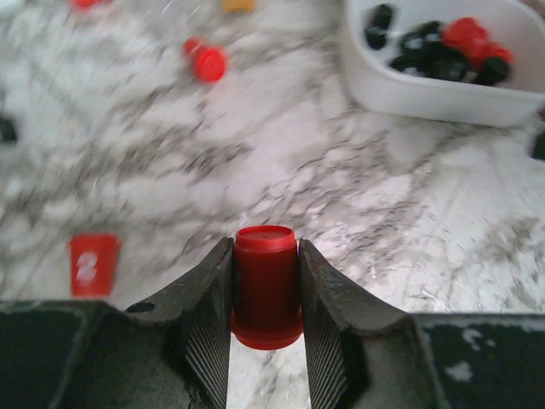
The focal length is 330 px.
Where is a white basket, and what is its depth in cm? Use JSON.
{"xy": [388, 91], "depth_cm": 32.7}
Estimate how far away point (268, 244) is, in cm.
12.4
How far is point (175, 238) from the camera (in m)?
0.27
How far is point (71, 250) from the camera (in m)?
0.23
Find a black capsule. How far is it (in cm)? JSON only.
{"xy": [495, 72], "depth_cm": 36.6}
